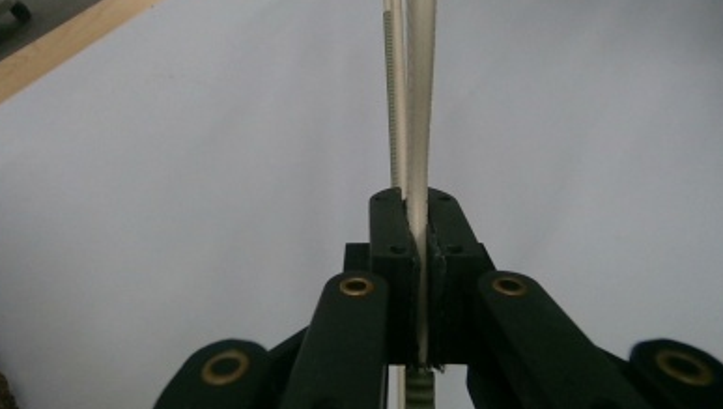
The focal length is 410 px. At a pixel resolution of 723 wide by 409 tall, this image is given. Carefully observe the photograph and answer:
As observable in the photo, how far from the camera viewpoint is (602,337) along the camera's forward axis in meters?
0.197

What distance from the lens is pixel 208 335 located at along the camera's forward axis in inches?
8.52

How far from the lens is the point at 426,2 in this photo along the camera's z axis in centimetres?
7.2

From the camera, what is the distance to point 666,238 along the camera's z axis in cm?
21.8

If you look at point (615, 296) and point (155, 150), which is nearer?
point (615, 296)

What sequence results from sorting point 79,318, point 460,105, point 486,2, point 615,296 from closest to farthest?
point 615,296
point 79,318
point 460,105
point 486,2

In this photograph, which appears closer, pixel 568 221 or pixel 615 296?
pixel 615 296

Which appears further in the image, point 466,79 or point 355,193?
point 466,79

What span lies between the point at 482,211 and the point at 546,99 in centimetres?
10.2

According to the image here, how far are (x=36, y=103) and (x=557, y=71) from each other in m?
0.403

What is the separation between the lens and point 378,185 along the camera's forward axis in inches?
10.00

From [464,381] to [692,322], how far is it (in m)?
0.116

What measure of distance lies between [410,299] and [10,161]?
0.342m

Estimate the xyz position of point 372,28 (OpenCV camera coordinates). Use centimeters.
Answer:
(0.9, -14.5, 33.2)

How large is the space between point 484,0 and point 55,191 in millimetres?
357

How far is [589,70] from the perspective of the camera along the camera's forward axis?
285 millimetres

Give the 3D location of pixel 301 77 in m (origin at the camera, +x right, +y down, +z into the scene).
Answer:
(-0.046, -0.098, 0.311)

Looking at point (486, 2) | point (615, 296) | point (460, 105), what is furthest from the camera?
point (486, 2)

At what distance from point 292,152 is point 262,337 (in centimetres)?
12.1

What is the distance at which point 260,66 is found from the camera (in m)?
0.322

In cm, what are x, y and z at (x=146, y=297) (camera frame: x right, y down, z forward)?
(-12.1, 5.3, 23.0)

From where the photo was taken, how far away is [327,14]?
34.8 centimetres

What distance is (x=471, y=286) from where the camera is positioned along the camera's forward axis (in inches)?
3.13
